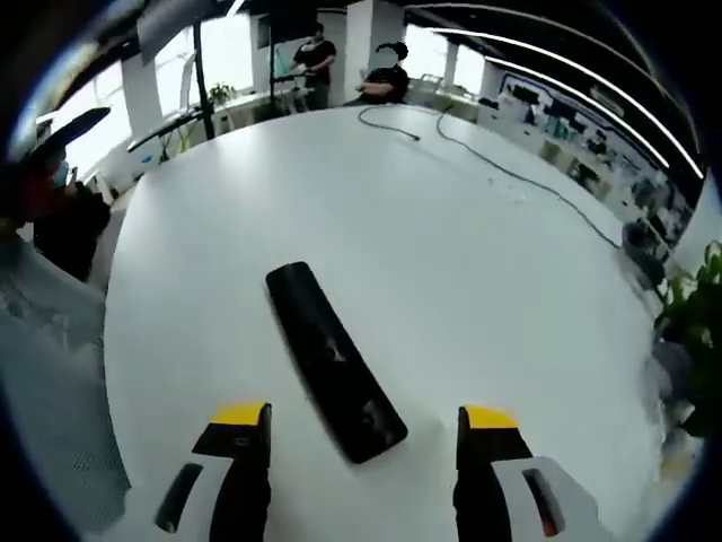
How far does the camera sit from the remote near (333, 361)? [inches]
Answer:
Its depth is about 5.4 in.
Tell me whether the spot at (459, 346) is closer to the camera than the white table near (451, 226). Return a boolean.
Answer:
True
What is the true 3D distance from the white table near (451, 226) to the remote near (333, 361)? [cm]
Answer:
19.8 cm or so.
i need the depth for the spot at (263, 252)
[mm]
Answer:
About 213 mm.
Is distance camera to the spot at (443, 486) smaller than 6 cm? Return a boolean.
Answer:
False
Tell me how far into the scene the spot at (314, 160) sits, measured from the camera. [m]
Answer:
Somewhere near 0.345 m.
